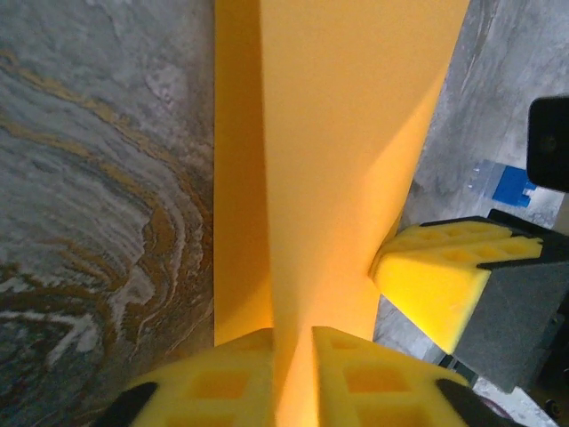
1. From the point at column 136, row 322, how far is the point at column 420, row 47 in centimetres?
11.2
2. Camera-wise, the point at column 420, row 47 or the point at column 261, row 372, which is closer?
point at column 261, row 372
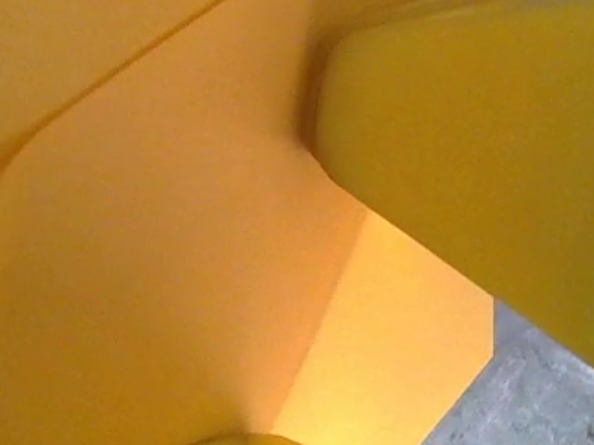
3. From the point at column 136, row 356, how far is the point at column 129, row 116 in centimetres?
2.5
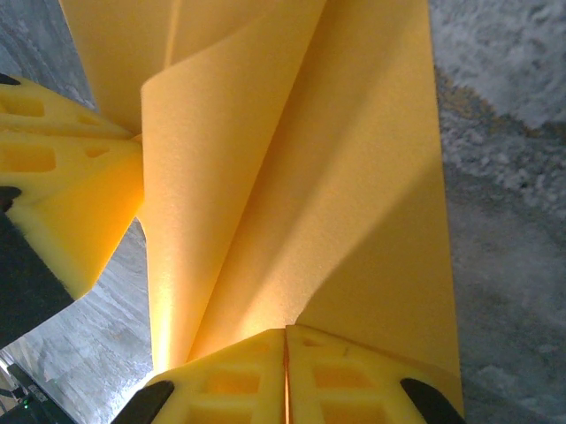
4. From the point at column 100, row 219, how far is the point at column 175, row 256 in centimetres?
2.2
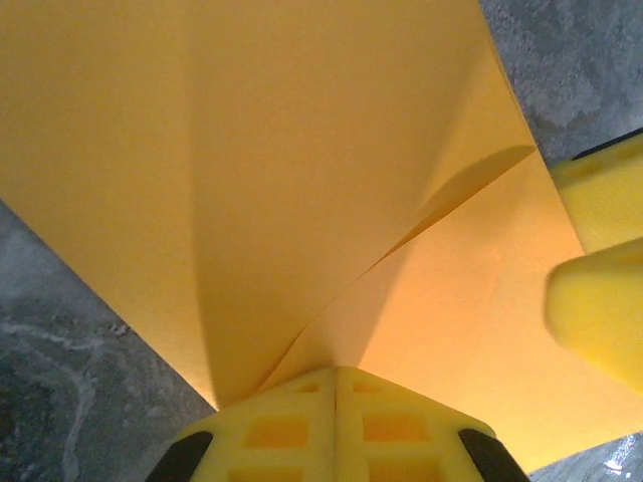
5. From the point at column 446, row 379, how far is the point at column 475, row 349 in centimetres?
1.3
